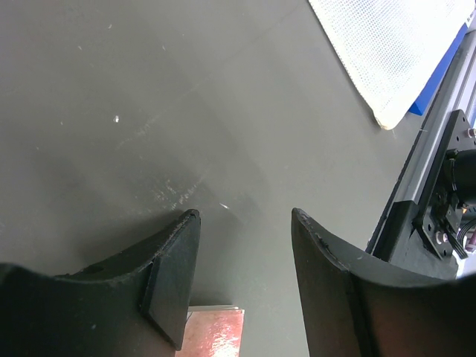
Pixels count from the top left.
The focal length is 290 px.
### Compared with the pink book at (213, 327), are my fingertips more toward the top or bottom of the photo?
Top

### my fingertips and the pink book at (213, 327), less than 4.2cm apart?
No

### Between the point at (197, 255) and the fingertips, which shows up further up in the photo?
The fingertips

